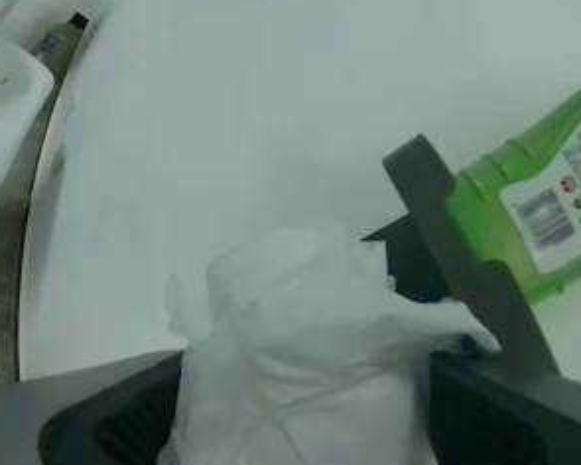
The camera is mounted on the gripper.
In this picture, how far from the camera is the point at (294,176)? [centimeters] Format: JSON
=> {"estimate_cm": 25.9}
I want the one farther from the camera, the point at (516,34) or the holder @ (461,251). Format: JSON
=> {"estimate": "point at (516,34)"}
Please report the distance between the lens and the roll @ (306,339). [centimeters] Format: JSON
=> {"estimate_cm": 8.0}
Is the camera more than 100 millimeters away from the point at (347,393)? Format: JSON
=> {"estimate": false}
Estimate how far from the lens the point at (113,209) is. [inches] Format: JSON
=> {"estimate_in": 17.4}
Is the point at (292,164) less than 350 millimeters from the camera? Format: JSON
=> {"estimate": true}
